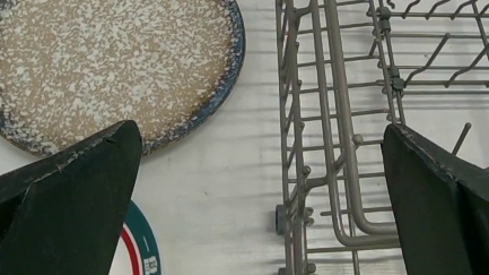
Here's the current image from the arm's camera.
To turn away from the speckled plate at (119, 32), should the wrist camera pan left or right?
right

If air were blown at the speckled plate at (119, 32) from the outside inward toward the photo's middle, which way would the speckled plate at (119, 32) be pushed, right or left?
right

